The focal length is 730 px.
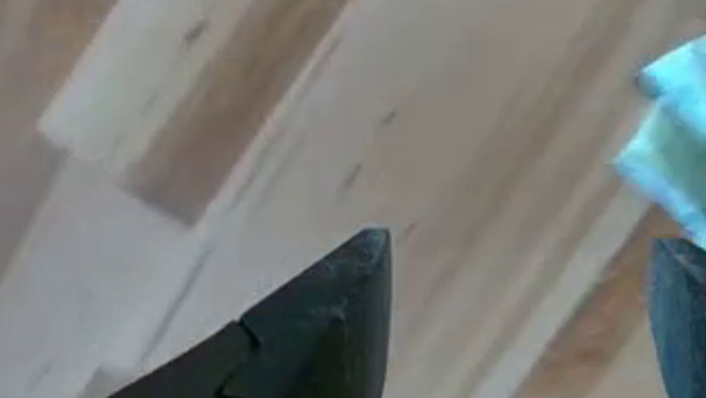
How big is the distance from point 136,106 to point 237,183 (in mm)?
30

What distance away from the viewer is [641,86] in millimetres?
165

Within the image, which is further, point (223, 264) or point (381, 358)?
point (223, 264)

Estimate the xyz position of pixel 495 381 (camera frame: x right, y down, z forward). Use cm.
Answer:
(3.6, 4.5, 18.2)

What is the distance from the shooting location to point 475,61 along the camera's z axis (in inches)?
6.65

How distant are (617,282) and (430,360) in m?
0.05

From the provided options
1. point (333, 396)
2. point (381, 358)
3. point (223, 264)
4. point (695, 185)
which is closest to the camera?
point (333, 396)

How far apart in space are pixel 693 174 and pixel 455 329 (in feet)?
0.23

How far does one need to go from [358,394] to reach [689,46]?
0.387 ft

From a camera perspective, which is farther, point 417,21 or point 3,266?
point 3,266

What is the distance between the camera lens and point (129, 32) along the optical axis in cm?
17.7

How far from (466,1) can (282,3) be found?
1.70 inches

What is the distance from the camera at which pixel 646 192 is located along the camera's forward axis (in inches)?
6.66

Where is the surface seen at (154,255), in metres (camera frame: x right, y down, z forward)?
(-0.047, 0.013, 0.186)

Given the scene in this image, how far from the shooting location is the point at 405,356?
7.21 inches

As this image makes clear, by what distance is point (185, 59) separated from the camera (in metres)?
0.18

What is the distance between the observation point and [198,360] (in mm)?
71

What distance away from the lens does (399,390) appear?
0.18 metres

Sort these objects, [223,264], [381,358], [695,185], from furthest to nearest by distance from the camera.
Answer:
1. [223,264]
2. [695,185]
3. [381,358]

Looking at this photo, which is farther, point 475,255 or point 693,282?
point 475,255

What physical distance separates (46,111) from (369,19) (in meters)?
0.08

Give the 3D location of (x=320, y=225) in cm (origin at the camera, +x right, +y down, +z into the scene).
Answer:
(-0.7, 0.6, 18.0)

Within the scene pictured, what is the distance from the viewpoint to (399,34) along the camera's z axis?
170 millimetres
